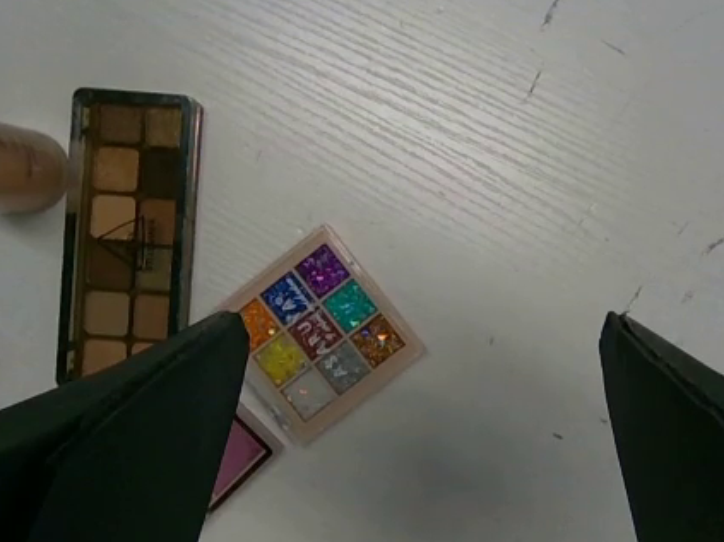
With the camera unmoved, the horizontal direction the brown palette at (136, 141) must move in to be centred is right.
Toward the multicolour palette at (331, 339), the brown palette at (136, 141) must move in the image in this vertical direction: down.
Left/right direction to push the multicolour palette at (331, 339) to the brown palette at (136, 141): left.
